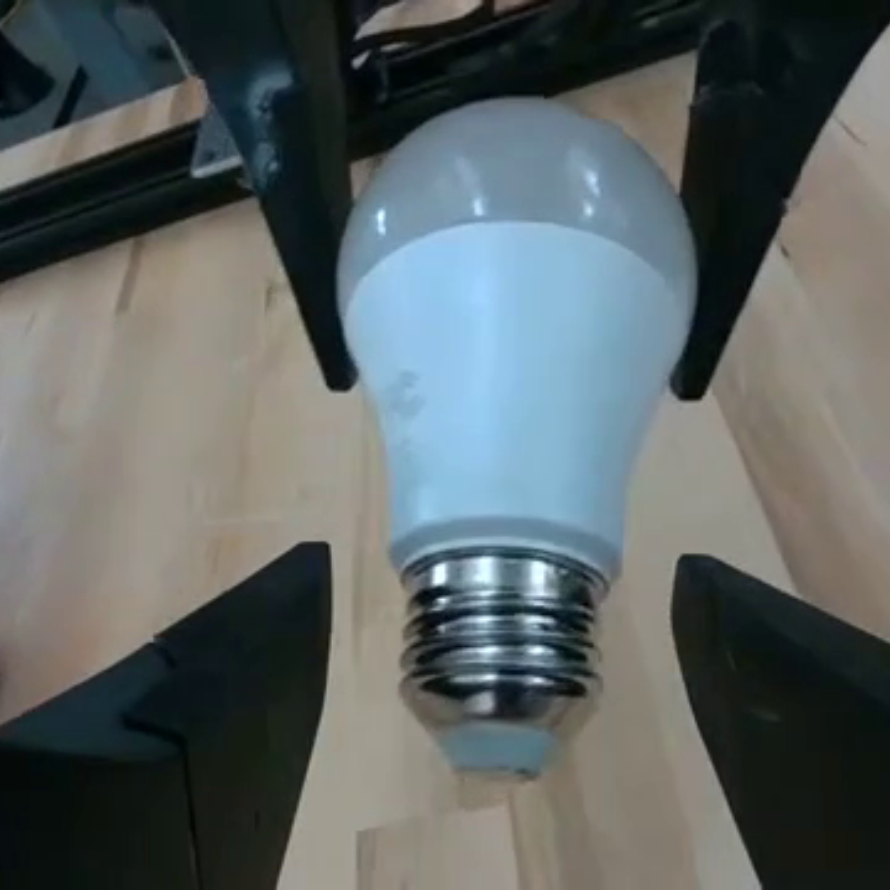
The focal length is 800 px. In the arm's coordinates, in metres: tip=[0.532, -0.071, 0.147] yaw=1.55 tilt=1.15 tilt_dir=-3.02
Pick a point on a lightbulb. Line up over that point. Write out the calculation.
Lightbulb: pixel (515, 270)
Going straight down, the gripper lands at: (505, 593)
Error right in the picture ≈ 0.011 m
Error up in the picture ≈ 0.030 m
Picture right, in the arm's axes = (cos(yaw), sin(yaw)) = (cos(1.55), sin(1.55)) = (0.021, 1.000)
Picture up, in the arm's axes = (-sin(yaw), cos(yaw)) = (-1.000, 0.021)
Move = error right × picture right + error up × picture up = 0.011 × (0.021, 1.000) + 0.030 × (-1.000, 0.021) = (-0.030, 0.012) m
Goal = tip + move = (0.532, -0.071) + (-0.030, 0.012) = (0.502, -0.059) m
Distance to move = √((-0.030)² + 0.012²) = 0.032 m
Lined up already (within 0.02 m)? 0.032 ≥ 0.02, so no
